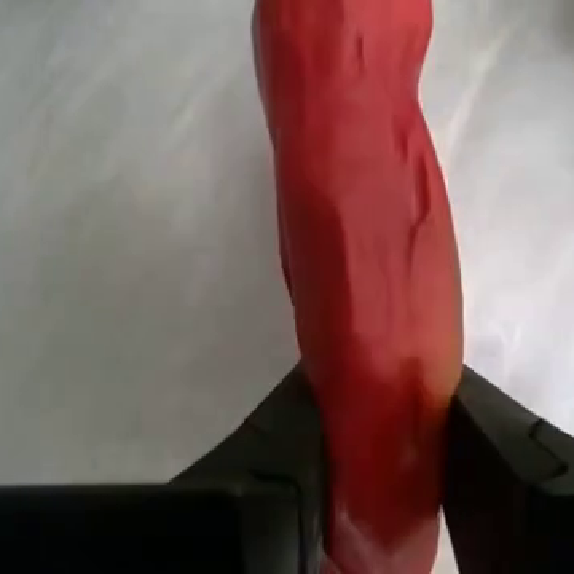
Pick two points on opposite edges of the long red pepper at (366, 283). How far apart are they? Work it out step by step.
Real span ≈ 2.8 cm
Opposite edges: (290, 292), (459, 274)
Span in pixels = √((459 - 290)² + (292 - 274)²) = 170 px
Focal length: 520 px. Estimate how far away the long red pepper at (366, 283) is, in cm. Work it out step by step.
Distance from the camera = focal length · real span / span in pixels = 520 · 2.8 / 170 = 8.6 cm
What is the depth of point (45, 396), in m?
0.141
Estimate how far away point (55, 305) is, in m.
0.143
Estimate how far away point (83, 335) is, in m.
0.144
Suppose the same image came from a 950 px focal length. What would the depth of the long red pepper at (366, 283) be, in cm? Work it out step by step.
Distance from the camera = focal length · real span / span in pixels = 950 · 2.8 / 170 = 15.6 cm
